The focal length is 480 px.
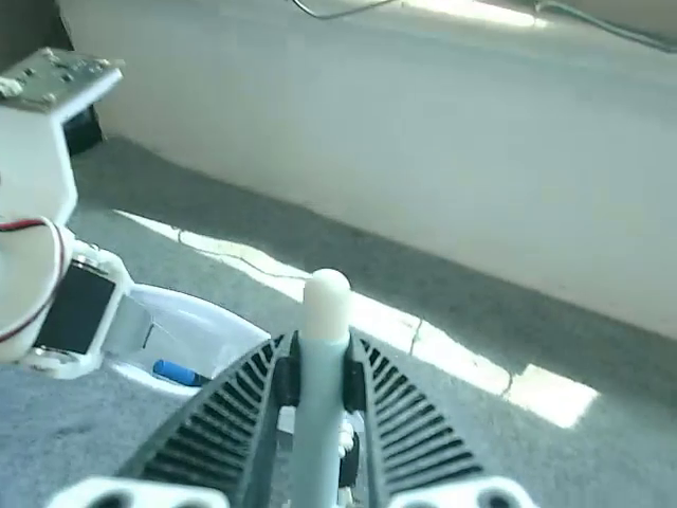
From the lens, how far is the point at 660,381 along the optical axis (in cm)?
44.1

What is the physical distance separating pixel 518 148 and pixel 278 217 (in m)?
0.306

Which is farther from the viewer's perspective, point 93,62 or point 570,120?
point 570,120

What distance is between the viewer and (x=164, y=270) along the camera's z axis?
1.761 feet

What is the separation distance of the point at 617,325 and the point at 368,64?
36.6cm

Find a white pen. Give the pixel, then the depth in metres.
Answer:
[319, 348], 0.128 metres

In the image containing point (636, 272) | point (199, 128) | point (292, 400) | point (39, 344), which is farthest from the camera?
point (199, 128)

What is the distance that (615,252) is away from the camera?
1.510ft

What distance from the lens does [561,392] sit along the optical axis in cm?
43.1

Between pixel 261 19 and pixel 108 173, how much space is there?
341 mm

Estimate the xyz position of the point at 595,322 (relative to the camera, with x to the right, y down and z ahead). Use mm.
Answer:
(253, 70, 495)

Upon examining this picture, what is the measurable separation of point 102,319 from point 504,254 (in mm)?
428

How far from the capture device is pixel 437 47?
0.425 meters

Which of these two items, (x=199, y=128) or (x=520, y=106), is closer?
(x=520, y=106)

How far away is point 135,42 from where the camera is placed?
1.998 ft

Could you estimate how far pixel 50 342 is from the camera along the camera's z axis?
0.172 m

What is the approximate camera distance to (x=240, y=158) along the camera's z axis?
0.640 metres

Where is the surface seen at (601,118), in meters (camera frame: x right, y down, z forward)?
(0.207, -0.113, 0.396)
